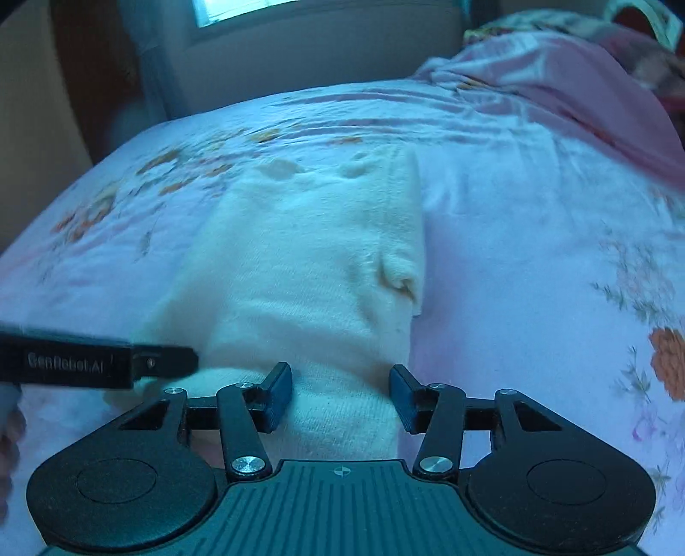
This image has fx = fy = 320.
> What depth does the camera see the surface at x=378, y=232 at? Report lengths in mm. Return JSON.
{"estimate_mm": 217}
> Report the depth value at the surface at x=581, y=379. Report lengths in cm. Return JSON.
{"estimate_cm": 14.4}
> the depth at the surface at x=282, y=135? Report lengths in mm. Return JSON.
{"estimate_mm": 522}
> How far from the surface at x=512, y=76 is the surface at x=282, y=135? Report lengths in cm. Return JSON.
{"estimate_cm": 50.0}
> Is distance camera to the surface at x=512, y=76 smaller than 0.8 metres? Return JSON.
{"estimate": true}
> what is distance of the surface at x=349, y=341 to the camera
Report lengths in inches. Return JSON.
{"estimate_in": 5.9}
